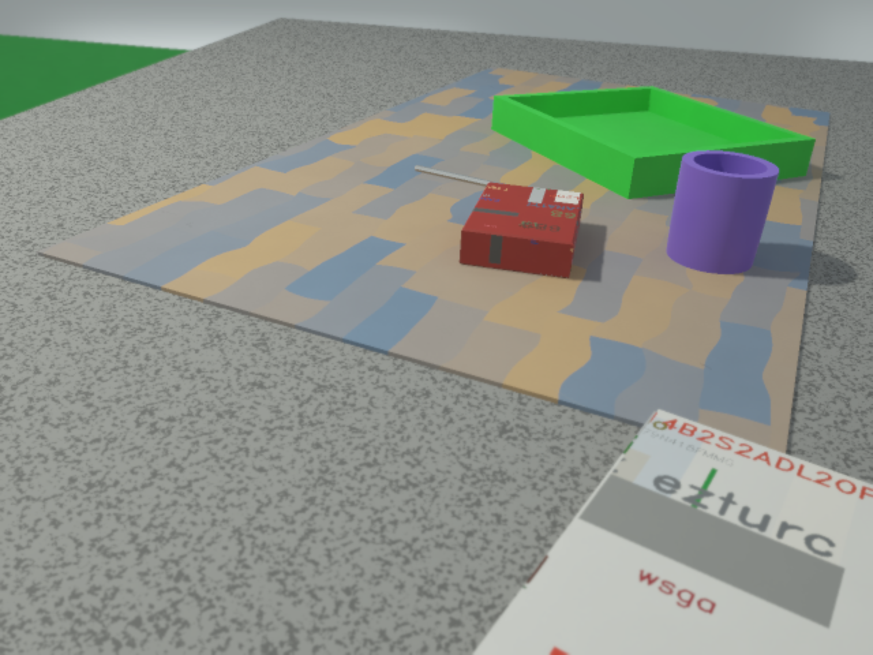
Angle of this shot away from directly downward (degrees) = 62
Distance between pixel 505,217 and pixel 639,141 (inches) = 7.2
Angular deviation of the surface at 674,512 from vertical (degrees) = 90
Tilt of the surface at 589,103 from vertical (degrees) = 0
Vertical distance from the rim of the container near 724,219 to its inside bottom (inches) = 1.3
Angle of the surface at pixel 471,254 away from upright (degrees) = 0
